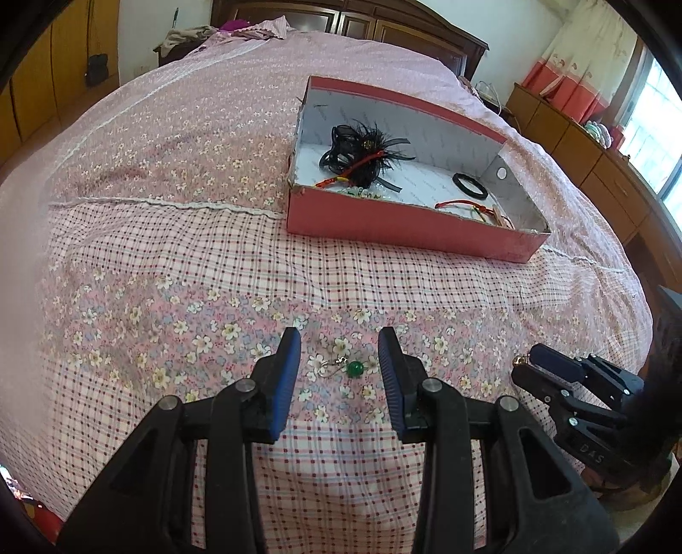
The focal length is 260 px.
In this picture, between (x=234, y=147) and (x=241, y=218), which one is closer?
(x=241, y=218)

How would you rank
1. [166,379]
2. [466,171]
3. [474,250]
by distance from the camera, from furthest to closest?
[466,171] > [474,250] > [166,379]

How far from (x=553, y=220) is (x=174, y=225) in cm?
52.1

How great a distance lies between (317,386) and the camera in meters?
0.14

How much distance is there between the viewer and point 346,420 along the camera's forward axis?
0.13 meters

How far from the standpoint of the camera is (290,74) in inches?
19.66

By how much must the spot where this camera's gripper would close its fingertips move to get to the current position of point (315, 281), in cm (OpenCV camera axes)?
(-1.4, -2.8, 4.8)

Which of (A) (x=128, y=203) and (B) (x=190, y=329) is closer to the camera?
(B) (x=190, y=329)

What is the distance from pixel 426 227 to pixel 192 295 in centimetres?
17.2

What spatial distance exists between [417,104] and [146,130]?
350 mm

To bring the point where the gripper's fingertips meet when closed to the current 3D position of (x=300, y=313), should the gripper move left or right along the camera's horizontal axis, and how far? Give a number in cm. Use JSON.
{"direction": "left", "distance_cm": 2.2}

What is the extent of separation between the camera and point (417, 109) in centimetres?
25.3

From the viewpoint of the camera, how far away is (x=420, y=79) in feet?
2.77

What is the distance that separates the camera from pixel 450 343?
166 millimetres

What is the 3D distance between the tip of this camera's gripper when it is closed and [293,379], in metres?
0.04

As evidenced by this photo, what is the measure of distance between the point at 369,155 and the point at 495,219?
0.578 feet

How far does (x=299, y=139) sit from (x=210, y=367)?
0.628 ft

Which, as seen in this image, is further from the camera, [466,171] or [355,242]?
[466,171]

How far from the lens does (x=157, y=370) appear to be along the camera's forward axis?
0.371ft

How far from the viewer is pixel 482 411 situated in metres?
0.07

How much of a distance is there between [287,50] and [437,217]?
3.760 feet

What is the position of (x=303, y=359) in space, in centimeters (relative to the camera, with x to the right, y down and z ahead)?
(-1.9, 5.0, 14.5)

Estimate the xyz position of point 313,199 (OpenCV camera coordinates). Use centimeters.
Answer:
(-1.6, -4.9, 17.0)

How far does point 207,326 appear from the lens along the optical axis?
0.14 metres

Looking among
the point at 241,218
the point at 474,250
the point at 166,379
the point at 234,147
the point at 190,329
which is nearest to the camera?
the point at 166,379

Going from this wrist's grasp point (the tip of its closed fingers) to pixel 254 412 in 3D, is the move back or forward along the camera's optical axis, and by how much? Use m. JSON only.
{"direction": "back", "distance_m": 0.061}

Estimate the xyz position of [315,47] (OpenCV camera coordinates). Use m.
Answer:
(-0.101, -1.072, 0.906)
